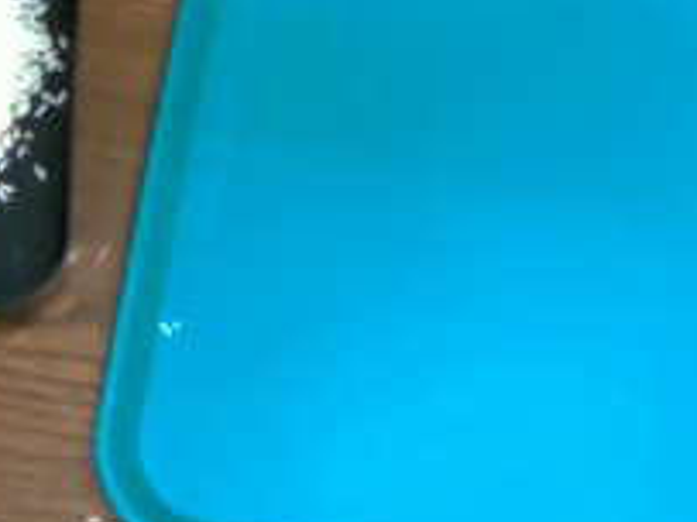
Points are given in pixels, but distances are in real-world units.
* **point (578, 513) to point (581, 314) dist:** 83 millimetres
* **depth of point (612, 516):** 443 millimetres
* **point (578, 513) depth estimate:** 442 millimetres
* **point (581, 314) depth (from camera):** 467 millimetres
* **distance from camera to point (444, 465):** 443 millimetres
